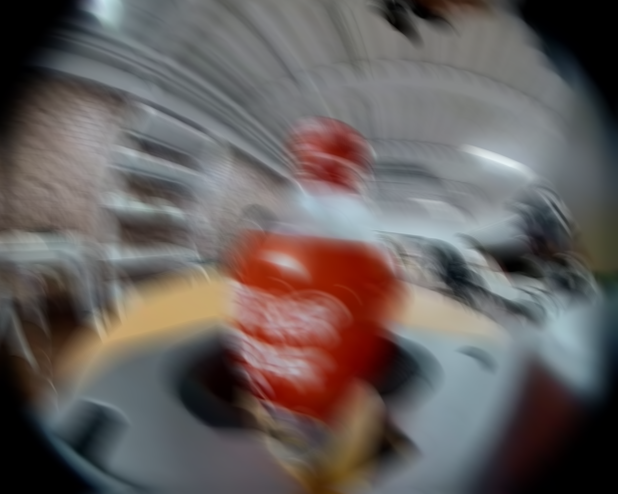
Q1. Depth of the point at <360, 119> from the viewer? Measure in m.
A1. 1.86 m.

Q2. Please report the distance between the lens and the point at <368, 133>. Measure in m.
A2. 2.19 m.

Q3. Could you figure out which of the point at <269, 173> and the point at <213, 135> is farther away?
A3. The point at <269, 173>.

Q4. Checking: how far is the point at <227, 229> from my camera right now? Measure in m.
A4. 2.27 m.

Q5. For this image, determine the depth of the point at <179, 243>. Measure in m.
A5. 1.57 m.

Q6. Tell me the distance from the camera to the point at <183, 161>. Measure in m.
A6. 1.42 m.

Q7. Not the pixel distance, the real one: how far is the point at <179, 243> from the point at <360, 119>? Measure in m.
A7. 3.28 m.

